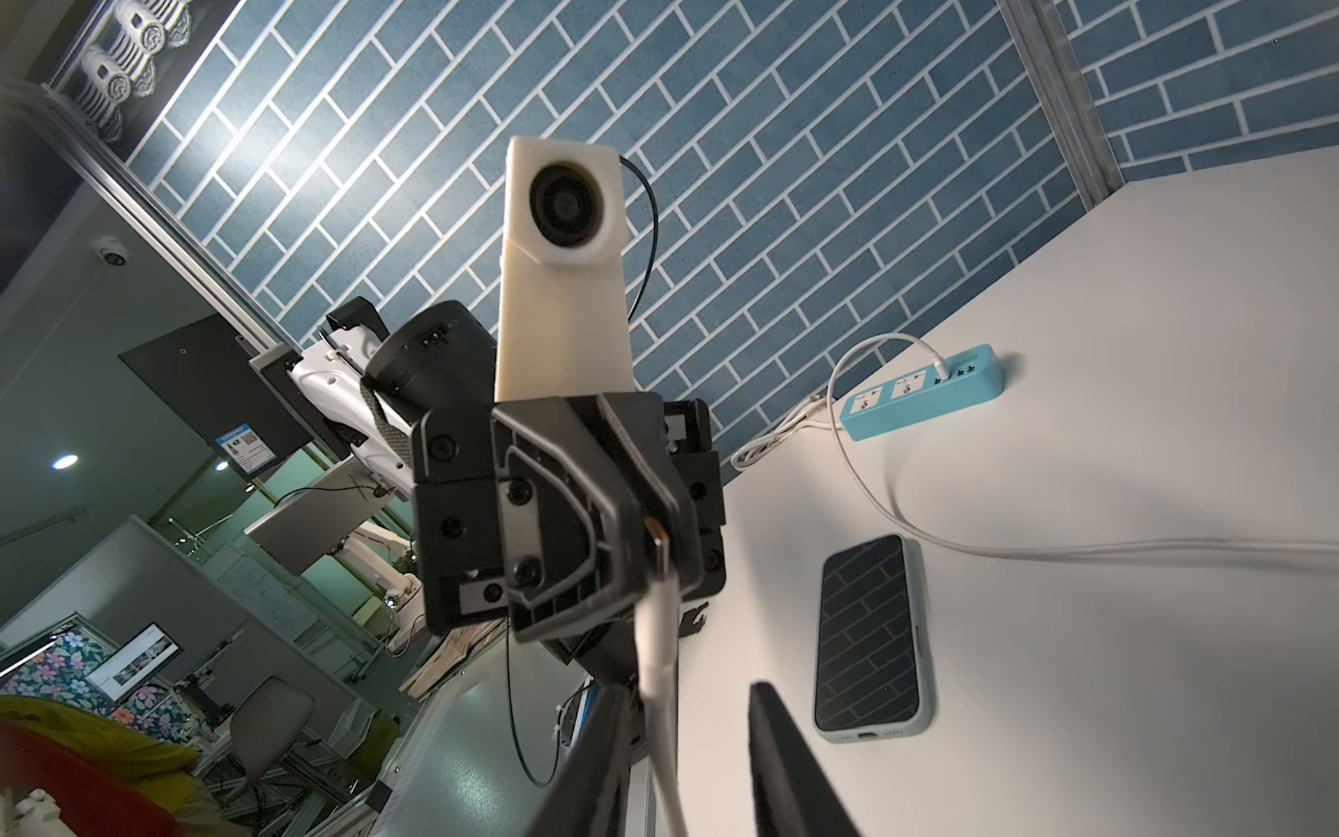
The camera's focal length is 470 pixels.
width (the phone near column 872, row 681) ... 7cm
the blue power strip distance from viewpoint ... 47cm
